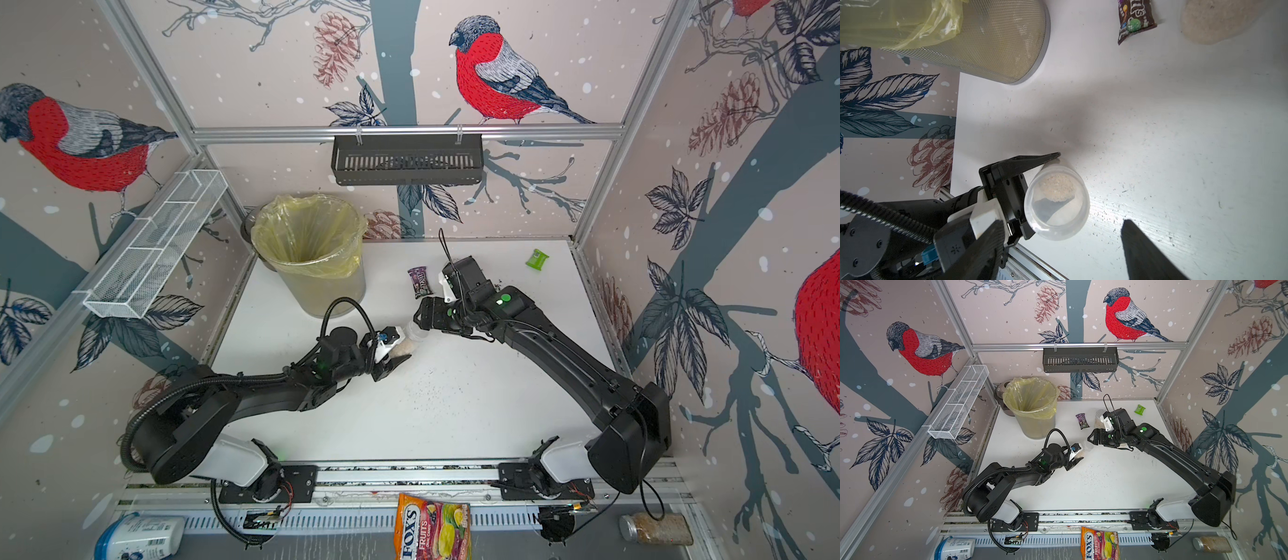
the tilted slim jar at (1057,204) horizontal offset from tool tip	Left 6 mm.
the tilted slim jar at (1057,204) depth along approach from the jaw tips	38 mm.
